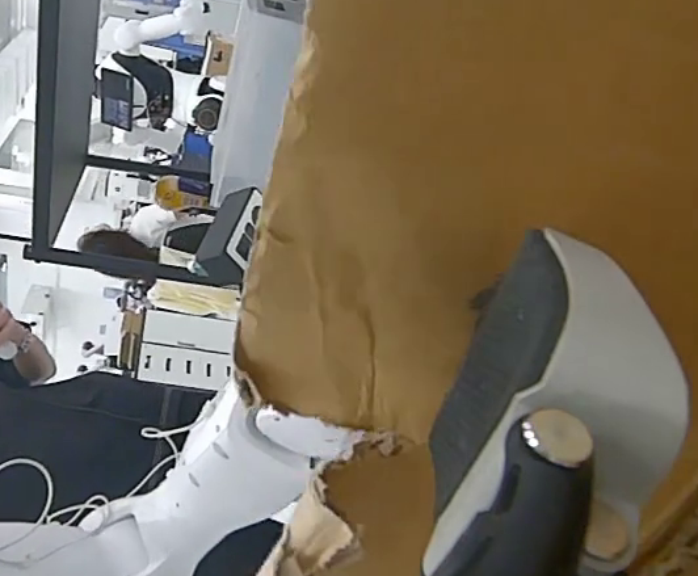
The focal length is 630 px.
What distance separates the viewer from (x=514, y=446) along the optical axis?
7.9 centimetres

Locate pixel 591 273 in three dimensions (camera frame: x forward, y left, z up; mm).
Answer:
(92, -31, 1)

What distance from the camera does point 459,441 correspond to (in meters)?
0.096

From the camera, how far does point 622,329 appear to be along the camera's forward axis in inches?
3.44

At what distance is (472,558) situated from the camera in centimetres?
7.2

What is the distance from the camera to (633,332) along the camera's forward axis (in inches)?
3.45

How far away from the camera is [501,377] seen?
9.1 cm

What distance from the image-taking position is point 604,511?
86 millimetres

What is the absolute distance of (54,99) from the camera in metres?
0.749

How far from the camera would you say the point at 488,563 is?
7.1cm

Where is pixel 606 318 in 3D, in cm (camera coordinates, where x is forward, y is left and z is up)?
(8.7, -3.1, -0.4)

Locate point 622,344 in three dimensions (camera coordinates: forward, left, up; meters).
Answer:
(0.086, -0.032, -0.007)
